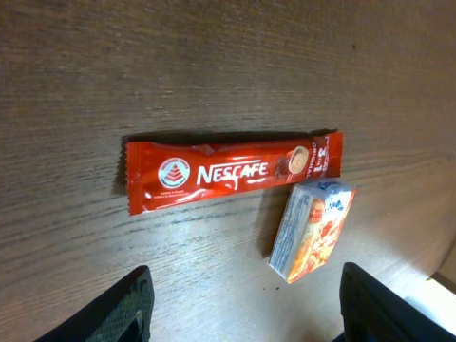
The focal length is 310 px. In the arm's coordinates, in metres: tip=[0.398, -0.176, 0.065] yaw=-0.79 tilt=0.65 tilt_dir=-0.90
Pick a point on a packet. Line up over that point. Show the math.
Packet: at (179, 174)
Spot straight below the gripper: (158, 185)
Error right in the picture ≈ 0.010 m
Error up in the picture ≈ 0.003 m
Picture right, in the arm's axes = (cos(yaw), sin(yaw)) = (cos(-0.79), sin(-0.79)) = (0.704, -0.710)
Picture up, in the arm's axes = (-sin(yaw), cos(yaw)) = (0.710, 0.704)
Move = error right × picture right + error up × picture up = 0.010 × (0.704, -0.710) + 0.003 × (0.710, 0.704) = (0.009, -0.005) m
Goal = tip + move = (0.398, -0.176) + (0.009, -0.005) = (0.407, -0.181) m
Distance to move = √(0.009² + (-0.005)²) = 0.010 m
Lined up before the move (within 0.02 m)? 0.010 < 0.02, so yes
